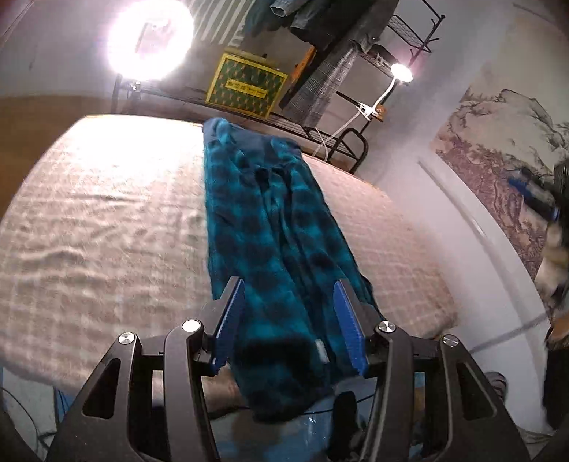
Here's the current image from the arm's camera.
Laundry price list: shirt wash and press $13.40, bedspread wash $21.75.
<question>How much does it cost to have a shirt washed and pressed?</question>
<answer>$13.40</answer>
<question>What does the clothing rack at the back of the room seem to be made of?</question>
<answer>It seems to be made of dark metal.</answer>
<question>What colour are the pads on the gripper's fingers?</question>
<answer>The pads on the gripper's fingers are blue.</answer>
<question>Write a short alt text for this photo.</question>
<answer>A plaid shirt lies spread out on a bed in front of a two-fingered gripper, with a clothes rack behind it.</answer>
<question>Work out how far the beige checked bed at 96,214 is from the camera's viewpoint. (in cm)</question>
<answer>Depth: 27.3 cm.</answer>
